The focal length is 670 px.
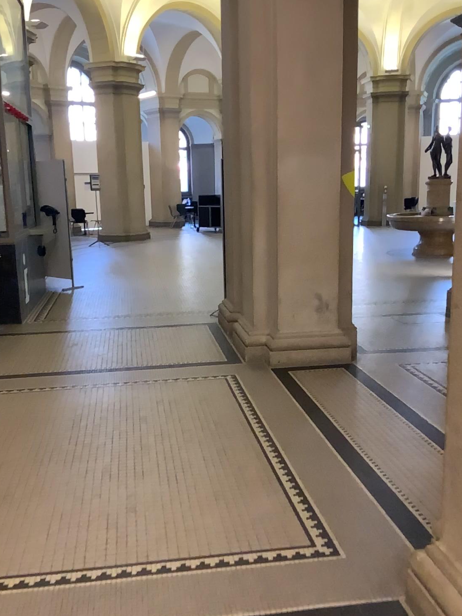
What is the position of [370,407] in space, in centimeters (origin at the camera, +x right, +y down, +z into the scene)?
(95, 68, 457)

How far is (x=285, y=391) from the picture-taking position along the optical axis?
16.2 ft

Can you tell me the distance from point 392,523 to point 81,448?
1.87 m

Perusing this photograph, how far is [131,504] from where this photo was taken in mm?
3242

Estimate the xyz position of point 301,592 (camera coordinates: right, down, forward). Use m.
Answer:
(0.27, 1.08, 2.53)

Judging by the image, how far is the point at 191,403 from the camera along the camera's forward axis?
4.67 meters

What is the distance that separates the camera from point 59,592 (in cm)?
255

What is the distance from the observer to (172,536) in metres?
2.95

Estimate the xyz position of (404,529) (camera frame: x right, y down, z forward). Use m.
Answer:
(0.77, 0.99, 2.98)

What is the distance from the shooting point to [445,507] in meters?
2.19

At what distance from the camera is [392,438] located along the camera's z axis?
401 centimetres

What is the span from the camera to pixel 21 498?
10.9ft

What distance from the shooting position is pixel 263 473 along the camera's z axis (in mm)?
3568
